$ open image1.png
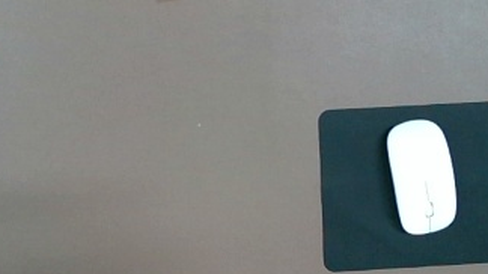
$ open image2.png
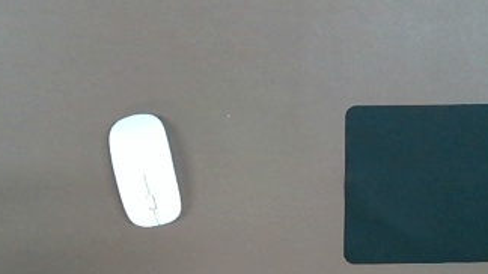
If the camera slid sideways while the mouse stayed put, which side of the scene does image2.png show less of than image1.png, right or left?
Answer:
left
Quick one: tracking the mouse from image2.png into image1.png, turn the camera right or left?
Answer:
right
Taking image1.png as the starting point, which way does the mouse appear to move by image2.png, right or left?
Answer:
left
